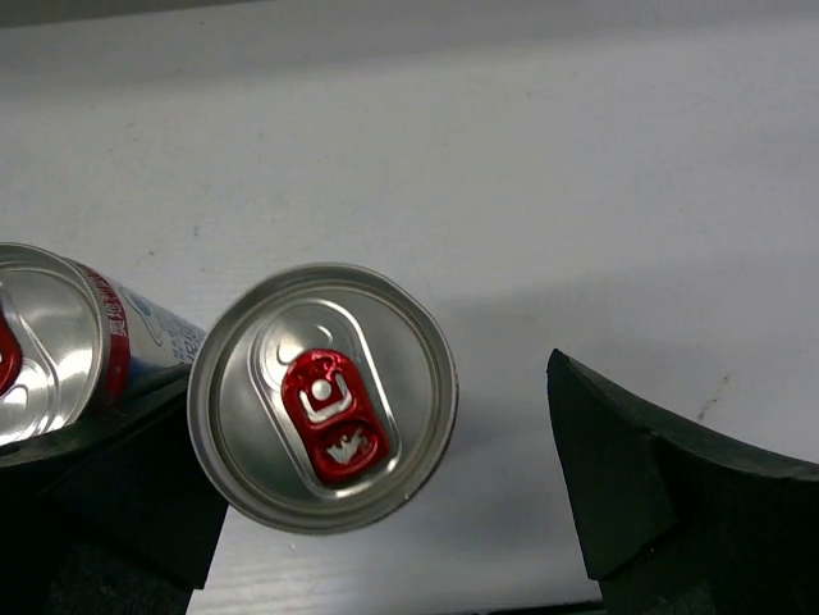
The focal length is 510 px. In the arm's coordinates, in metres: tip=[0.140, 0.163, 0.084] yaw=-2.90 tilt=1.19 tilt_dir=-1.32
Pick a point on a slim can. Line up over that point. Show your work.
Slim can: at (45, 340)
Spot straight below the gripper: (402, 367)
Error right in the picture ≈ -0.067 m
Error up in the picture ≈ -0.005 m, ignoring height (the point only appears above the landing spot because of the viewpoint)
Picture right, in the arm's axes = (cos(yaw), sin(yaw)) = (cos(-2.90), sin(-2.90)) = (-0.971, -0.239)
Picture up, in the arm's axes = (-sin(yaw), cos(yaw)) = (0.239, -0.971)
Move = error right × picture right + error up × picture up = -0.067 × (-0.971, -0.239) + (-0.005) × (0.239, -0.971) = (0.064, 0.021) m
Target = tip + move = (0.140, 0.163) + (0.064, 0.021) = (0.204, 0.184) m
Distance to move = √(0.064² + 0.021²) = 0.067 m
Lined up before the move (within 0.02 m)? 0.067 ≥ 0.02, so no
